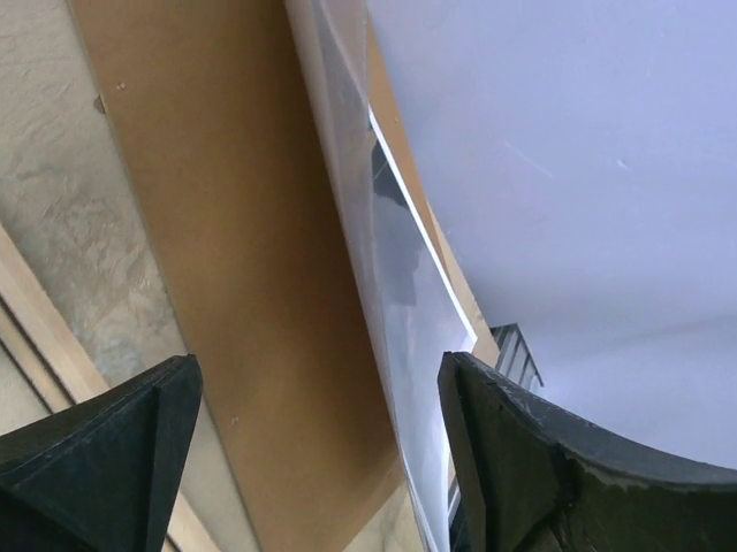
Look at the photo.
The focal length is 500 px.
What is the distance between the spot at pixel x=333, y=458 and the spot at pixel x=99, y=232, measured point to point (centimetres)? around 20.5 cm
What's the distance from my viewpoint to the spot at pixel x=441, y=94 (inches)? around 19.4 in
